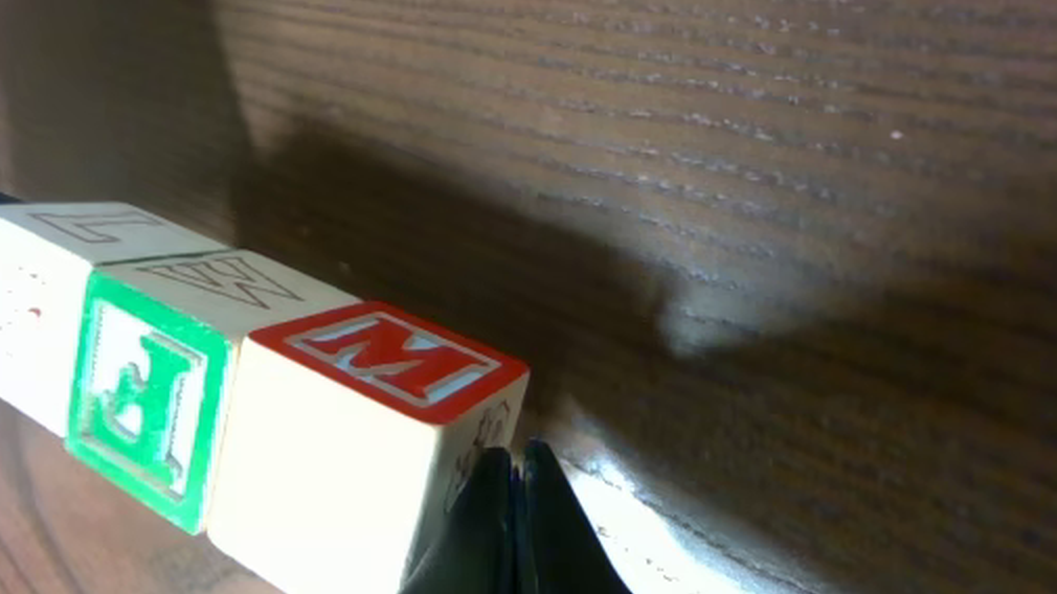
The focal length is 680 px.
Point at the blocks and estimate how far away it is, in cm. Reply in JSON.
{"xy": [241, 402], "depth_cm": 9.1}
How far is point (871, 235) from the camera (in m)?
0.088
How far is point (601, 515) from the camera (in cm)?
10.9
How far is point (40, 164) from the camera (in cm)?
20.3
